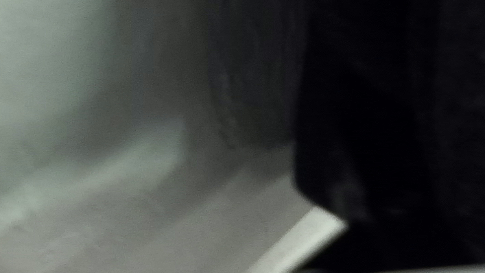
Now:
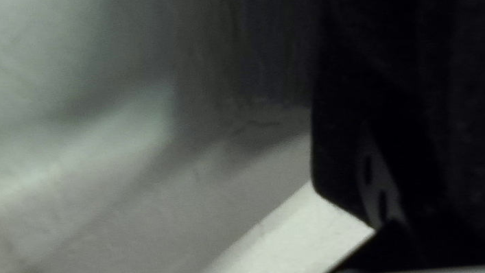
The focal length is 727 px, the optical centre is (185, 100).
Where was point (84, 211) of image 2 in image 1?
[62, 205]
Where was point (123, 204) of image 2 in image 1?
[107, 197]
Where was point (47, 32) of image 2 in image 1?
out of view
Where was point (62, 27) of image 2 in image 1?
out of view
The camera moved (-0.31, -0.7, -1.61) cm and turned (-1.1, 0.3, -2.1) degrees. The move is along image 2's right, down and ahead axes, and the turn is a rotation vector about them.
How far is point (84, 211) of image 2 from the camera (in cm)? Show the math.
Same point in image 1: (62, 205)
Lens distortion: small
Without the rotation = (62, 205) rotated by (1.1, -0.3, 2.1) degrees = (55, 186)
Disparity in x = 55 - 84 = -29 px
Pixels from centre = 55 - 185 = -130 px
Depth = (focal length * move right - pixels from centre * move ahead) / disparity = (727 * (-0.31) - (-130) * (-1.61)) / (-29) = (-225.37 - 209.3) / (-29) = -434.67 / (-29) = 15.0 cm
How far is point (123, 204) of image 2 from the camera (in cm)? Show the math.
Same point in image 1: (107, 197)
Lens distortion: small
Without the rotation = (107, 197) rotated by (1.1, -0.3, 2.1) degrees = (100, 180)
Disparity in y = 180 - 204 = -24 px
Pixels from centre = 180 - 100 = 80 px
Depth = (focal length * move down - pixels from centre * move ahead) / disparity = (727 * (-0.7) - 80 * (-1.61)) / (-24) = (-508.9 - (-128.8)) / (-24) = -380.1 / (-24) = 15.8 cm
